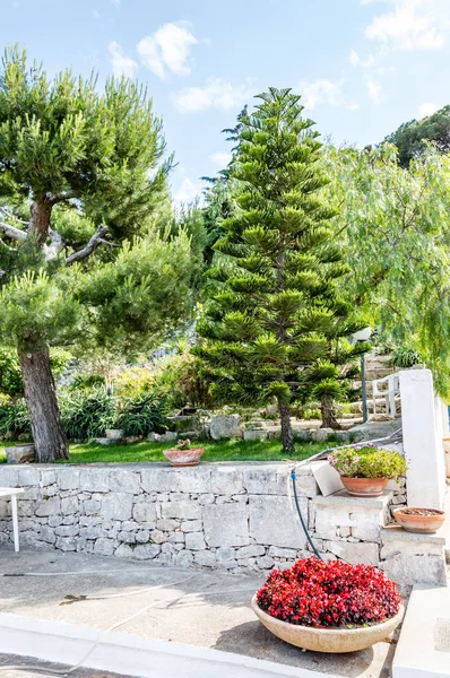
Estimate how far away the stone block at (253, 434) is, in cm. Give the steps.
Endpoints: (243, 435), (267, 434)
True size ≈ 38.0 cm
Apparent size = sqrt((267 - 243)^2 + (435 - 434)^2) = 24 px
Focal length ≈ 540 px
Depth = focal length * true size / apparent size = 540 * 38.0 / 24 = 855.0 cm
